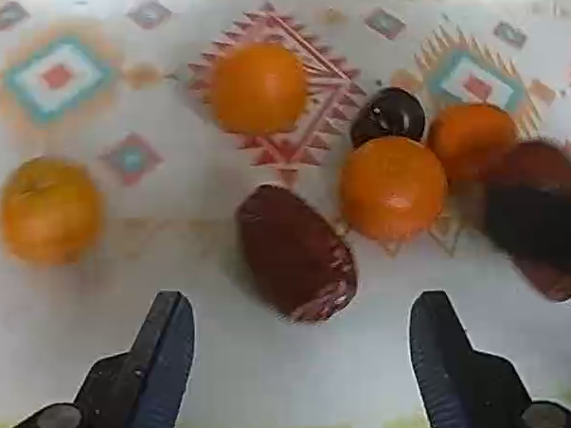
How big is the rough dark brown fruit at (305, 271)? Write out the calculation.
Real size ~ 4.2 cm
Endpoints: (244, 201), (338, 310)
Apparent size = sqrt((338 - 244)**2 + (310 - 201)**2) = 144 px
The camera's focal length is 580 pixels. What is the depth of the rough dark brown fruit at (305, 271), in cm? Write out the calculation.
Distance from the camera = focal length * real size / apparent size = 580 * 4.2 / 144 = 16.9 cm
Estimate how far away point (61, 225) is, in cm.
15.3
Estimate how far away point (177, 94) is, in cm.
22.7
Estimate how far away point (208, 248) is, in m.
0.182
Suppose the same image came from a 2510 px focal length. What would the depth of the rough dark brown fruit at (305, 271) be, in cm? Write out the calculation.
Distance from the camera = focal length * real size / apparent size = 2510 * 4.2 / 144 = 73.2 cm
